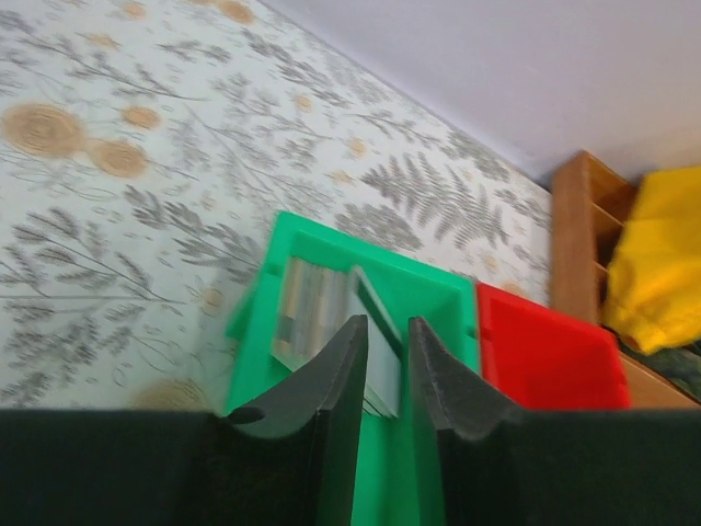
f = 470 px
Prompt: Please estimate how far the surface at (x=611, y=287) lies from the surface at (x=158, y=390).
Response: 366 millimeters

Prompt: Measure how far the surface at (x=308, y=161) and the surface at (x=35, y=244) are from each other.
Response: 188 millimeters

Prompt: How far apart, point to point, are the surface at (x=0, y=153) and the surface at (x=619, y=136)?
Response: 528 millimeters

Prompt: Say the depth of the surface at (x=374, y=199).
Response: 385 millimeters

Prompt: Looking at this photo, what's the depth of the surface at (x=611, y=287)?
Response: 399 millimeters

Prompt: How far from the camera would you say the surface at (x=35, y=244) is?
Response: 255 millimeters

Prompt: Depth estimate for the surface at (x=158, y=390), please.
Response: 245 millimeters

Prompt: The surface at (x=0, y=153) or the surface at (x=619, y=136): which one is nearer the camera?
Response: The surface at (x=0, y=153)

